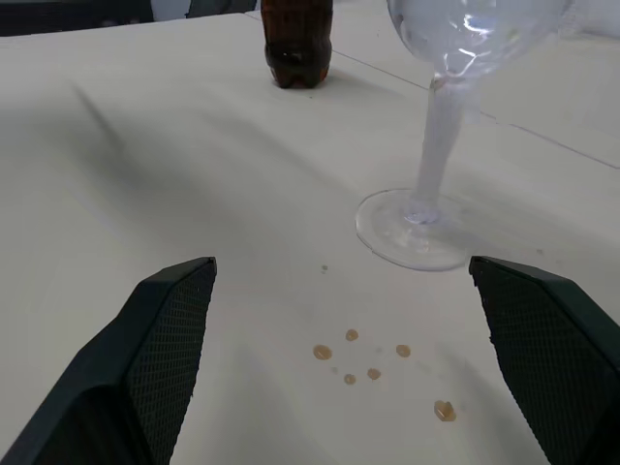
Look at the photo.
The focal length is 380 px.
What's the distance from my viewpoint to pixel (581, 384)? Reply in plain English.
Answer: Its depth is about 6.3 cm.
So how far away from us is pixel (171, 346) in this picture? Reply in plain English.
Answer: It's roughly 7.2 cm from the lens.
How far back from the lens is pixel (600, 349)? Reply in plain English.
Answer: It's 6.1 cm away.
